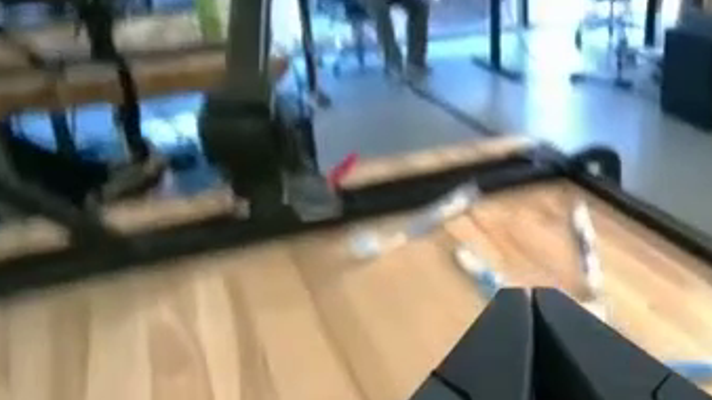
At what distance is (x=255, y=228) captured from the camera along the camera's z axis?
0.755 metres

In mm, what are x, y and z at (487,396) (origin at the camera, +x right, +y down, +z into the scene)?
(13, 20, 69)

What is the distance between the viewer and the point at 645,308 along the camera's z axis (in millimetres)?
553

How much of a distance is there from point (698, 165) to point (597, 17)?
2.461 m

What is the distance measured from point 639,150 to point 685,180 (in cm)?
37.7

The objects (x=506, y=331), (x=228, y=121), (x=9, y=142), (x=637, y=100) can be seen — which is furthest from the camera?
(x=637, y=100)

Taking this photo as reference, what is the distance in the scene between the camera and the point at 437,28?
479.5cm

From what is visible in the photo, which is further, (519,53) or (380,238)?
(519,53)

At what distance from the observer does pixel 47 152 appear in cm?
179.6

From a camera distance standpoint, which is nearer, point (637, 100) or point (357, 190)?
point (357, 190)

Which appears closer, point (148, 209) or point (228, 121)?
point (228, 121)

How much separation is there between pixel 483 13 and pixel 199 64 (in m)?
3.571

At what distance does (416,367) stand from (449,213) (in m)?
0.269

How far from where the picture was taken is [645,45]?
4.346m

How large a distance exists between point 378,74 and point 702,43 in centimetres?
217.7

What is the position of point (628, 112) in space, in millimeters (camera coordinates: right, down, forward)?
(1487, -480, 3569)

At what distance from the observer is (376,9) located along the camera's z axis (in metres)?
4.557

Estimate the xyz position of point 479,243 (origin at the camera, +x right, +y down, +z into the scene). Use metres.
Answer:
(0.128, 0.044, 0.700)

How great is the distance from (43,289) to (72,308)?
0.181 feet

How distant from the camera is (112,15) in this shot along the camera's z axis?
1.654m

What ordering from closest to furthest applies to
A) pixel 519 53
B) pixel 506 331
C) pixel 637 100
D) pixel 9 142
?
pixel 506 331 → pixel 9 142 → pixel 637 100 → pixel 519 53

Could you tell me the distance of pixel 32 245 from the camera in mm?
776

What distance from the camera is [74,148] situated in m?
1.884
